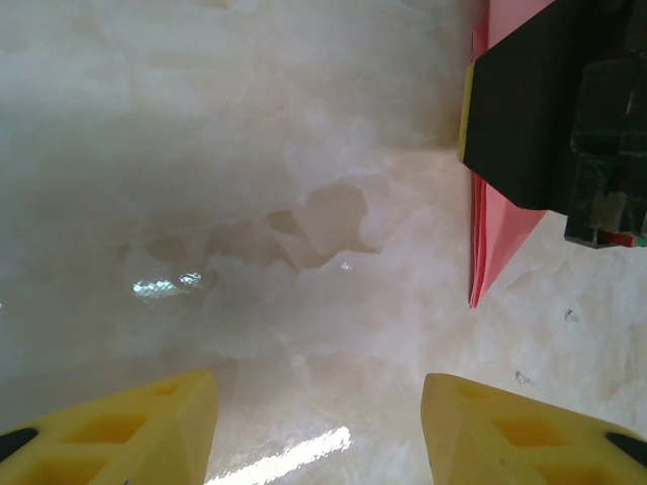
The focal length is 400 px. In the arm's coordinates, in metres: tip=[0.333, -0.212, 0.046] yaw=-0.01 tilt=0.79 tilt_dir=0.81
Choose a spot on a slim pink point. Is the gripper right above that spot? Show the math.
Slim pink point: at (493, 237)
Where the gripper would land: (259, 366)
Gap right in the image ~ 0.107 m
Gap up in the image ~ 0.045 m
Image right, in the arm's axes = (cos(yaw), sin(yaw)) = (cos(-0.01), sin(-0.01)) = (1.000, -0.010)
Image up, in the arm's axes = (-sin(yaw), cos(yaw)) = (0.010, 1.000)
Move = gap right * image right + gap up * image up = 0.107 * (1.000, -0.010) + 0.045 * (0.010, 1.000) = (0.107, 0.044) m
Target = tip + move = (0.333, -0.212) + (0.107, 0.044) = (0.440, -0.168) m
Distance to move = sqrt(0.107**2 + 0.044**2) = 0.116 m
Lined up (within 0.02 m)? 0.116 >= 0.02, so no
